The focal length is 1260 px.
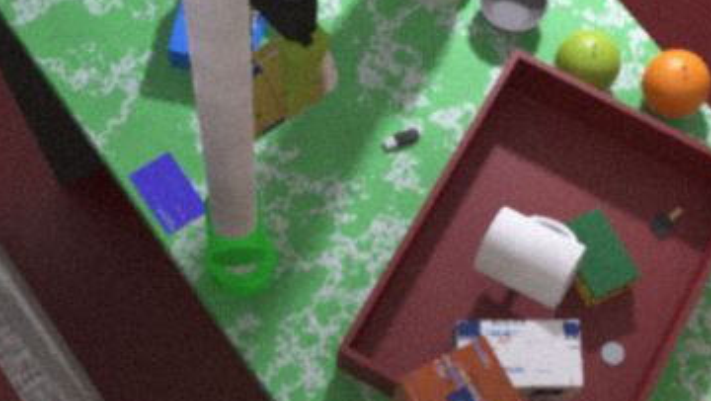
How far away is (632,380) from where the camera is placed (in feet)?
4.42

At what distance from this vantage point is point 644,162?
4.731ft

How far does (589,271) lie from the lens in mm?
1353

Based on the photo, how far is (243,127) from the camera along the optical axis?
1.01 meters

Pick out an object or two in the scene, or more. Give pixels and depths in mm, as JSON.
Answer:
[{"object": "mug", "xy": [530, 255], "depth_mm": 1281}, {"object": "sponge", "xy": [601, 259], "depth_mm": 1359}, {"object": "card", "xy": [168, 192], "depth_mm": 1414}]

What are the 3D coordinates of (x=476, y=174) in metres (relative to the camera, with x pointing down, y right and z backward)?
(-0.029, 0.138, -1.431)

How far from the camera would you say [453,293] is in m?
1.38

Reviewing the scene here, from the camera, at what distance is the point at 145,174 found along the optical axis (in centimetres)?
142.1

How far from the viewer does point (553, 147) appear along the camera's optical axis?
1446 mm

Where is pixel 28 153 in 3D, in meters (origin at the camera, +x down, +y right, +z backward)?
(-0.088, -0.616, -2.392)

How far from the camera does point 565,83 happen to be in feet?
4.60
